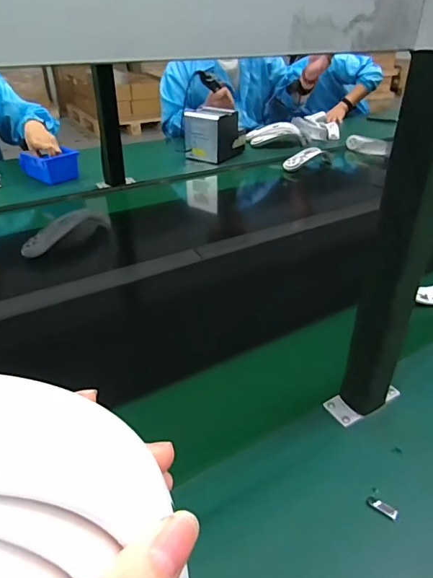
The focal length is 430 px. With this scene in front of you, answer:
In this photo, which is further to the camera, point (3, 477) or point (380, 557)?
point (380, 557)

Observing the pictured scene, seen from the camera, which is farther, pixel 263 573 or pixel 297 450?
pixel 297 450

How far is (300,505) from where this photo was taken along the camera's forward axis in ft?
1.43

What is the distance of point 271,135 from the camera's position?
5.082ft

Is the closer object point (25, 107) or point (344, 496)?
point (344, 496)

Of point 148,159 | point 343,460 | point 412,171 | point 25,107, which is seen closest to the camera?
point 412,171

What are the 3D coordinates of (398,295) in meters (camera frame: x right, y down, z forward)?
(0.188, 0.006, 0.436)

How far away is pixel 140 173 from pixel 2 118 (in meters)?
0.48

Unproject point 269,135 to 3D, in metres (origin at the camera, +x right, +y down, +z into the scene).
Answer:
(0.195, -0.569, 1.552)

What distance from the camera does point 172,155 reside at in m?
1.59

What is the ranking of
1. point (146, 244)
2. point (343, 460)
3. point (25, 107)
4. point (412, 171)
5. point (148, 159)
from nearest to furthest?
point (412, 171) < point (343, 460) < point (25, 107) < point (148, 159) < point (146, 244)

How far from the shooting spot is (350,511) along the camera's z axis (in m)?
0.44

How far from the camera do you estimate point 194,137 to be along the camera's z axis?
54.04 inches

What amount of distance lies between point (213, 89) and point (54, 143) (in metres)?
0.58

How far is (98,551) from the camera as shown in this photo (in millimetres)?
124

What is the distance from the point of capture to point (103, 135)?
3.683ft

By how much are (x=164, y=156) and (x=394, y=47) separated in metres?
1.36

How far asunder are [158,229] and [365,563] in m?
1.61

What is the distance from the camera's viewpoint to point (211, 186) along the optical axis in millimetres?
1439

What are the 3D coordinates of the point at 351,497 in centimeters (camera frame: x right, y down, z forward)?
(13.9, 21.3, 44.7)

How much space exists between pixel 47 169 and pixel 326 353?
0.92 meters

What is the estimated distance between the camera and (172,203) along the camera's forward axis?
6.097ft

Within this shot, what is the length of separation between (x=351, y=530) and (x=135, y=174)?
145.4 cm
